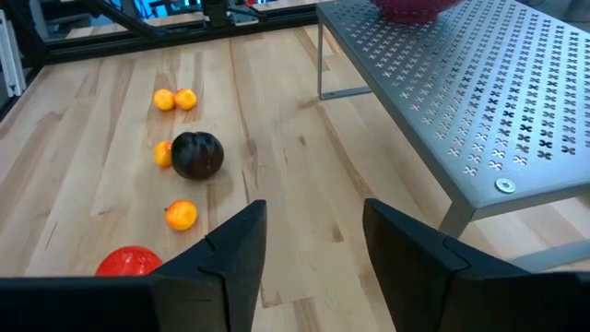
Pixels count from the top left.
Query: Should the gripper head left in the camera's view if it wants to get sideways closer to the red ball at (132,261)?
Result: Yes.
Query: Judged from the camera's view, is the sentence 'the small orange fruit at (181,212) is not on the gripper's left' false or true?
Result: False.
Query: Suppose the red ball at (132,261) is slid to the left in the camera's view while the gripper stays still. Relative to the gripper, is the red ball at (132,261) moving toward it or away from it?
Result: Away from it.
